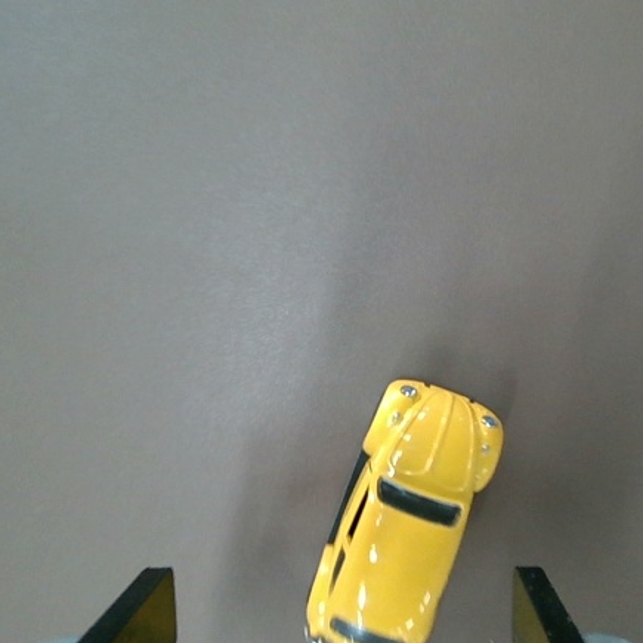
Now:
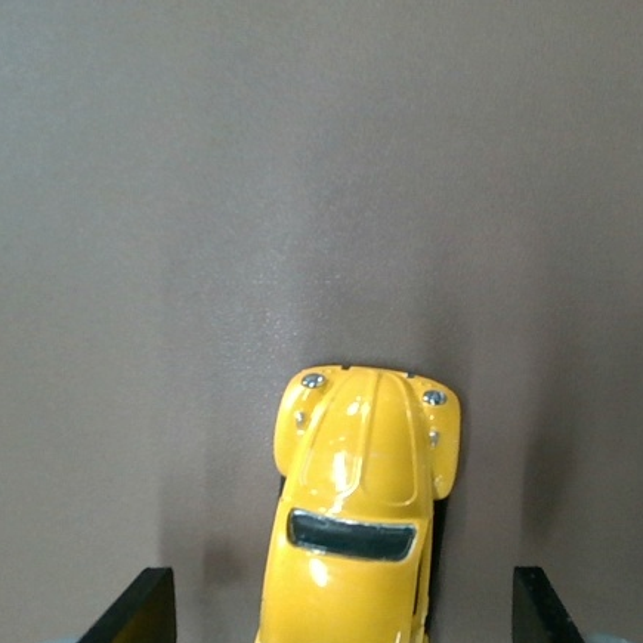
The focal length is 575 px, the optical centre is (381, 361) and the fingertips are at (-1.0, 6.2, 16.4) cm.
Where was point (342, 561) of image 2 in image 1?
[411, 520]
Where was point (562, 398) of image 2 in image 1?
[581, 436]
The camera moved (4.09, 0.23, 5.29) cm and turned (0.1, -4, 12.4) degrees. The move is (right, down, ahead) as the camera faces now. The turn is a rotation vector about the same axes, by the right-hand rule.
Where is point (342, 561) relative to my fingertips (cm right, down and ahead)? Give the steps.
In image 1: (411, 520)
Lens distortion: small
Without the rotation = (411, 520) rotated by (-0.1, 4, -12.4) degrees = (485, 508)
Disparity in x = 485 - 342 = 143 px
Pixels from centre = 485 - 381 = 104 px
Depth = (focal length × move right - pixels from centre × move ahead) / disparity = (575 × 4.09 - 104 × 5.29) / 143 = (2351.75 - 550.16) / 143 = 1801.59 / 143 = 12.6 cm
Right of the camera = (x - centre x) × depth / focal length = (342 - 381) × 12.6 / 575 = -0.9 cm
Down from the camera = (y - centre y) × depth / focal length = (561 - 361) × 12.6 / 575 = 4.4 cm
From the fingertips = (right, down, depth) - fingertips = (-0.9, 4.4, 12.6) - (-1.0, 6.2, 16.4) = (0.1, -1.8, -3.8) cm
Between the fingers? no
